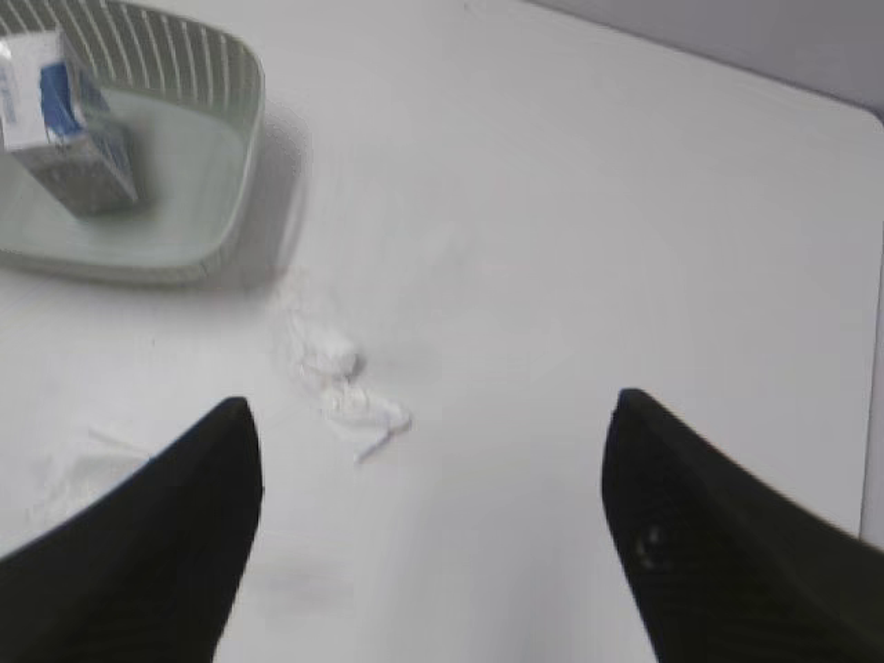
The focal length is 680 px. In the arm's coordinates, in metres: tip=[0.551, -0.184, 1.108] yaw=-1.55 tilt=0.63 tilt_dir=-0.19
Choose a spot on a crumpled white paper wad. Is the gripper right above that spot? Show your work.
Crumpled white paper wad: pixel (339, 380)
Going straight down, the gripper lands at: (353, 436)
Error right in the image ≈ -0.010 m
Error up in the image ≈ 0.035 m
Image right, in the arm's axes = (cos(yaw), sin(yaw)) = (cos(-1.55), sin(-1.55)) = (0.021, -1.000)
Image up, in the arm's axes = (-sin(yaw), cos(yaw)) = (1.000, 0.021)
Move = error right × image right + error up × image up = -0.010 × (0.021, -1.000) + 0.035 × (1.000, 0.021) = (0.035, 0.011) m
Target = tip + move = (0.551, -0.184) + (0.035, 0.011) = (0.586, -0.173) m
Length of the move = √(0.035² + 0.011²) = 0.037 m
Lined up (within 0.02 m)? 0.037 ≥ 0.02, so no
